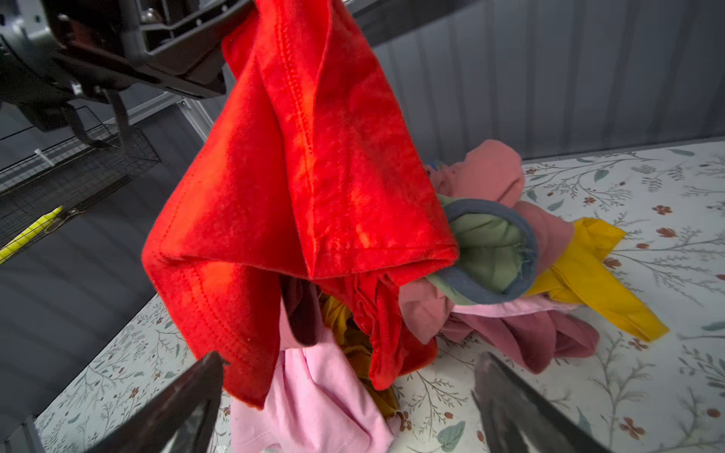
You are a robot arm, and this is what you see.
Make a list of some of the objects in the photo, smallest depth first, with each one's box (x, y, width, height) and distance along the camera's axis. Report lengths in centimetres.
pink cloth: [442, 310, 157, 64], 21.4 cm
yellow cloth: [527, 218, 142, 123], 21.9 cm
pink cloth: [399, 140, 177, 204], 23.2 cm
mauve cloth: [426, 140, 99, 67], 23.3 cm
pink cloth: [230, 281, 164, 172], 23.9 cm
yellow cloth: [322, 296, 76, 123], 27.2 cm

